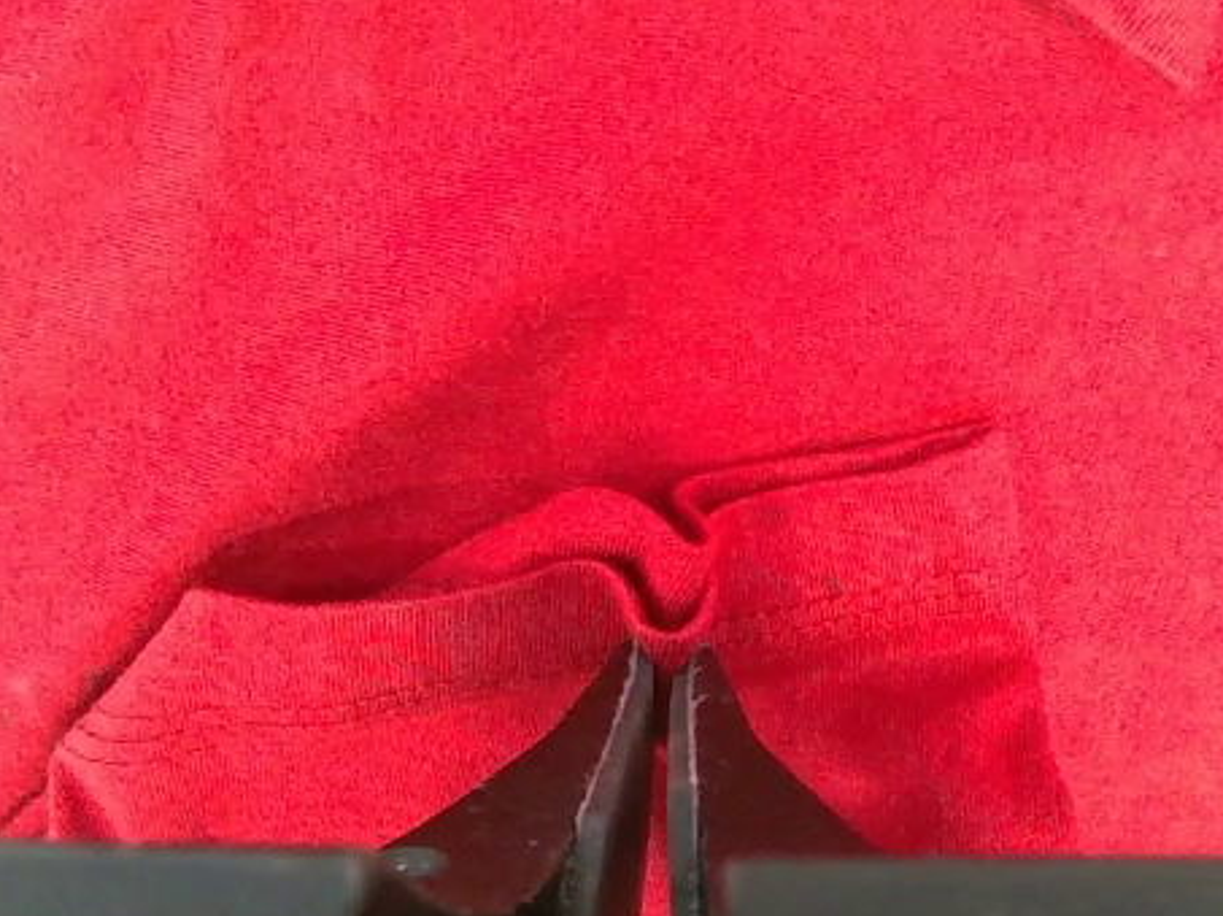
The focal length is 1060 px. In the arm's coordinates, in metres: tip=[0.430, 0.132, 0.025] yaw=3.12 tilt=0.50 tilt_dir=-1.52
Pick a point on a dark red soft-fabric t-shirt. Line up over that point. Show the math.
Dark red soft-fabric t-shirt: pixel (1008, 312)
Where the gripper would land: (667, 659)
Gap right in the image ~ 0.043 m
Gap up in the image ~ 0.050 m
Image right, in the arm's axes = (cos(yaw), sin(yaw)) = (cos(3.12), sin(3.12)) = (-1.000, 0.022)
Image up, in the arm's axes = (-sin(yaw), cos(yaw)) = (-0.022, -1.000)
Move = gap right * image right + gap up * image up = 0.043 * (-1.000, 0.022) + 0.050 * (-0.022, -1.000) = (-0.044, -0.049) m
Target = tip + move = (0.430, 0.132) + (-0.044, -0.049) = (0.386, 0.083) m
Length of the move = sqrt((-0.044)**2 + (-0.049)**2) = 0.066 m
Lined up before moving (within 0.02 m)? 0.066 >= 0.02, so no
